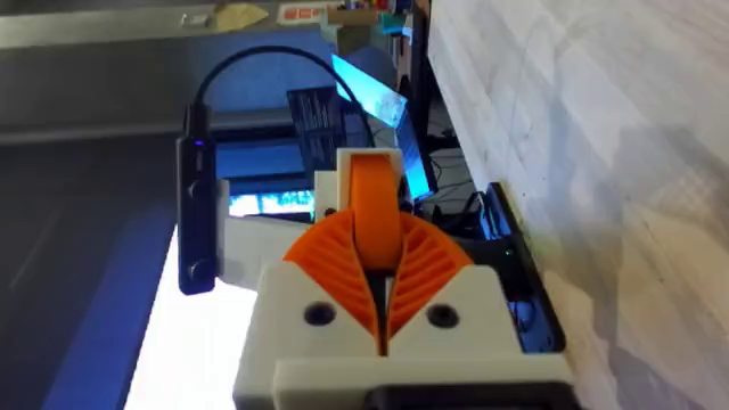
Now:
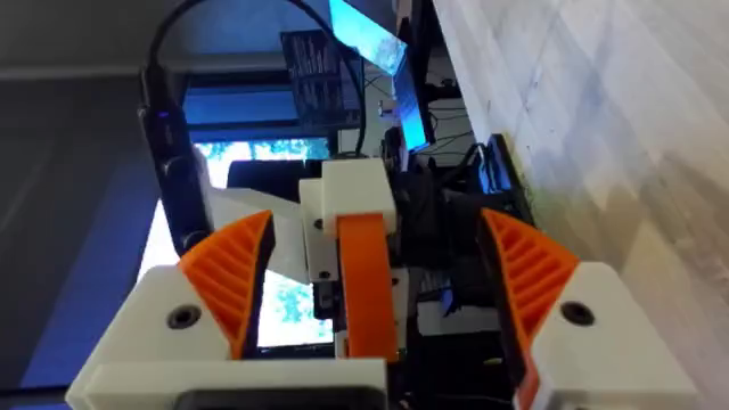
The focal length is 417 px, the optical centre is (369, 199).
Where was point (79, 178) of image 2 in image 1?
[90, 234]
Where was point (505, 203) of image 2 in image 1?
[506, 248]
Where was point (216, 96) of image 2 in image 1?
[226, 151]
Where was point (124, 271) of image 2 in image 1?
[132, 325]
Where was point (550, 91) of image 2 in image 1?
[540, 142]
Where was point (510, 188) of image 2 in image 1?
[510, 233]
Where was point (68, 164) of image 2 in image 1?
[81, 221]
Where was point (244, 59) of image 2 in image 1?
[252, 116]
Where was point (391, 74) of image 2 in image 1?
[393, 126]
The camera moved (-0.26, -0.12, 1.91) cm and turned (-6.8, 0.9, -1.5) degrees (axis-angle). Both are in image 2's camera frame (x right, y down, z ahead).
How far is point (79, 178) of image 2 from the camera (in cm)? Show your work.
In image 1: (90, 234)
Lens distortion: small
With the camera's turn undone = (90, 234) rotated by (6.8, -0.9, 1.5) degrees = (81, 177)
Shift in x = 81 − 79 = 2 px, too small to triangulate
Estimated depth ≈ 272.0 cm
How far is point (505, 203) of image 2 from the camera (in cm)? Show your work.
In image 1: (506, 248)
Lens distortion: small
With the camera's turn undone = (506, 248) rotated by (6.8, -0.9, 1.5) degrees = (497, 202)
Shift in x = 497 − 505 = -8 px, too small to triangulate
Estimated depth ≈ 39.9 cm
